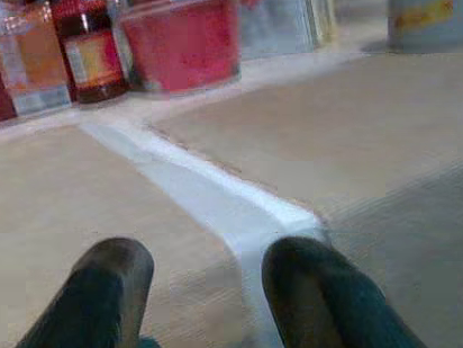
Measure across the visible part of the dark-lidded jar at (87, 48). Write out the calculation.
Actual span ≈ 5.5 cm
Opposite edges: (64, 55), (114, 41)
Span in the image = √((114 − 64)² + (55 − 41)²) = 52 px
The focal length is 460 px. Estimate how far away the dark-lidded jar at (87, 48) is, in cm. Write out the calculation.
Depth = focal length × actual span / span in the image = 460 × 5.5 / 52 = 48.7 cm
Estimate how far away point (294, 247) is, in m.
0.09
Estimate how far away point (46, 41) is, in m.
0.50
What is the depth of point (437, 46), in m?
0.36
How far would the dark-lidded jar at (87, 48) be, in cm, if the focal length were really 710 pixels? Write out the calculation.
Depth = focal length × actual span / span in the image = 710 × 5.5 / 52 = 75.1 cm
